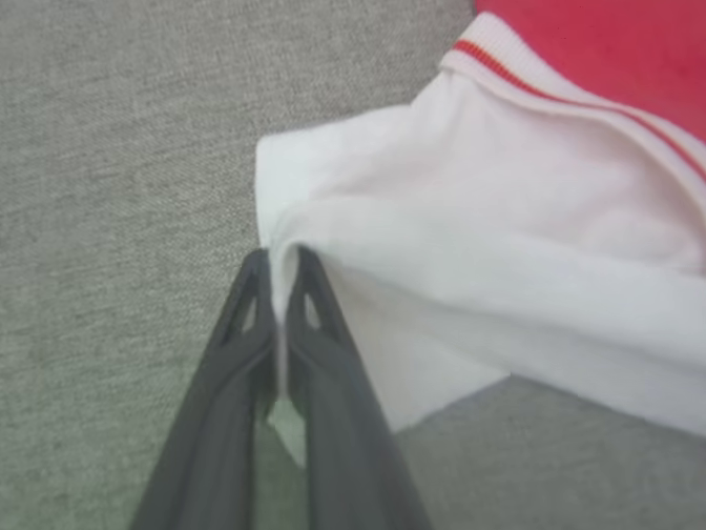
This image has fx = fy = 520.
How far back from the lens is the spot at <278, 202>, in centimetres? The depth of the spot at <278, 202> is 11.8 cm.
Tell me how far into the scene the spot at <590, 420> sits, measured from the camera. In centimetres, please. From where the picture was taken, the spot at <590, 420> is about 11.4 cm away.
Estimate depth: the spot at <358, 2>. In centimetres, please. The estimated depth of the spot at <358, 2> from the camera is 13.8 cm.
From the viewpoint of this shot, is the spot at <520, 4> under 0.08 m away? No.
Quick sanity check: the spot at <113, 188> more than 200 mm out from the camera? No.
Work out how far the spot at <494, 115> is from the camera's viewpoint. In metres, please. The spot at <494, 115> sits 0.125 m from the camera.
